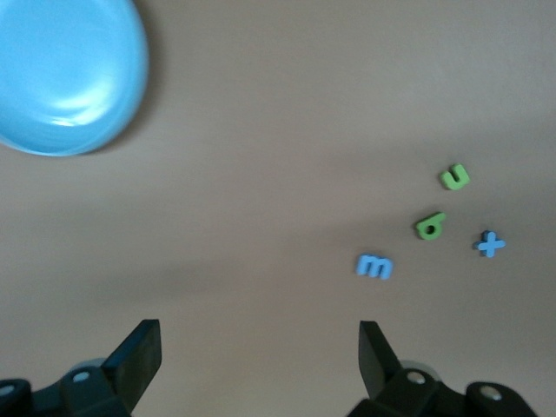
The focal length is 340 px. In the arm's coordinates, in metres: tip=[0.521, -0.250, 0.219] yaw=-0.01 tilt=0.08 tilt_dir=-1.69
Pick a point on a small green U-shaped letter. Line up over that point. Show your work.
Small green U-shaped letter: pixel (454, 178)
Going straight down, the gripper lands at: (273, 234)
Error right in the picture ≈ 0.201 m
Error up in the picture ≈ 0.060 m
Picture right, in the arm's axes = (cos(yaw), sin(yaw)) = (cos(-0.01), sin(-0.01)) = (1.000, -0.010)
Picture up, in the arm's axes = (-sin(yaw), cos(yaw)) = (0.010, 1.000)
Move = error right * picture right + error up * picture up = 0.201 * (1.000, -0.010) + 0.060 * (0.010, 1.000) = (0.202, 0.058) m
New position = tip + move = (0.521, -0.250) + (0.202, 0.058) = (0.723, -0.192) m
Length of the move = sqrt(0.202^2 + 0.058^2) = 0.210 m
Lined up to begin with (within 0.02 m)? 0.210 >= 0.02, so no
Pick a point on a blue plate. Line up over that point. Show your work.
Blue plate: pixel (74, 56)
Going straight down, the gripper lands at: (273, 234)
Error right in the picture ≈ -0.198 m
Error up in the picture ≈ 0.192 m
Picture right, in the arm's axes = (cos(yaw), sin(yaw)) = (cos(-0.01), sin(-0.01)) = (1.000, -0.010)
Picture up, in the arm's axes = (-sin(yaw), cos(yaw)) = (0.010, 1.000)
Move = error right * picture right + error up * picture up = -0.198 * (1.000, -0.010) + 0.192 * (0.010, 1.000) = (-0.196, 0.194) m
New position = tip + move = (0.521, -0.250) + (-0.196, 0.194) = (0.325, -0.056) m
Length of the move = sqrt((-0.196)^2 + 0.194^2) = 0.276 m
Lined up to begin with (within 0.02 m)? 0.276 >= 0.02, so no
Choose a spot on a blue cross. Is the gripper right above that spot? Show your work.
Blue cross: pixel (489, 243)
Going straight down, the gripper lands at: (273, 234)
Error right in the picture ≈ 0.240 m
Error up in the picture ≈ -0.013 m
Picture right, in the arm's axes = (cos(yaw), sin(yaw)) = (cos(-0.01), sin(-0.01)) = (1.000, -0.010)
Picture up, in the arm's axes = (-sin(yaw), cos(yaw)) = (0.010, 1.000)
Move = error right * picture right + error up * picture up = 0.240 * (1.000, -0.010) + (-0.013) * (0.010, 1.000) = (0.240, -0.015) m
New position = tip + move = (0.521, -0.250) + (0.240, -0.015) = (0.761, -0.265) m
Length of the move = sqrt(0.240^2 + (-0.015)^2) = 0.240 m
Lined up (within 0.02 m)? 0.240 >= 0.02, so no
